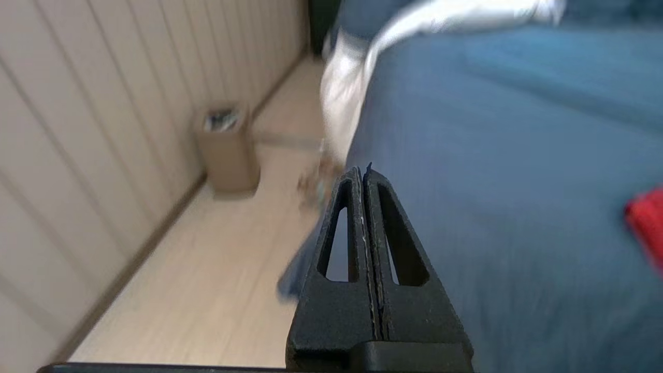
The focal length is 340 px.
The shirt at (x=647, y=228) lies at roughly 31.7 centimeters from the camera.
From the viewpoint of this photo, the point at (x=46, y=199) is 65.5 centimeters away.
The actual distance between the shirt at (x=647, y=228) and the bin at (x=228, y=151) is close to 90.5 centimeters.
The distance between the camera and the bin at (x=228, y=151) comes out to 98.1 centimeters.
